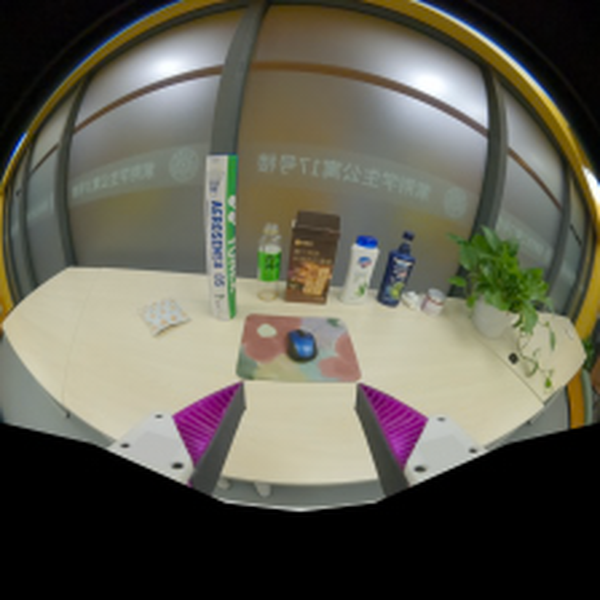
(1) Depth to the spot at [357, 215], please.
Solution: The camera is 739 millimetres from the spot at [357, 215].
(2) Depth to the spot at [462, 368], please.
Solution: The camera is 491 millimetres from the spot at [462, 368].
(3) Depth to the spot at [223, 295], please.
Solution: The camera is 525 millimetres from the spot at [223, 295].
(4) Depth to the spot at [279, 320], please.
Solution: The camera is 592 millimetres from the spot at [279, 320].
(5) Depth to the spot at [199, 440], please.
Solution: The camera is 87 millimetres from the spot at [199, 440].
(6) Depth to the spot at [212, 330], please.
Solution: The camera is 529 millimetres from the spot at [212, 330].
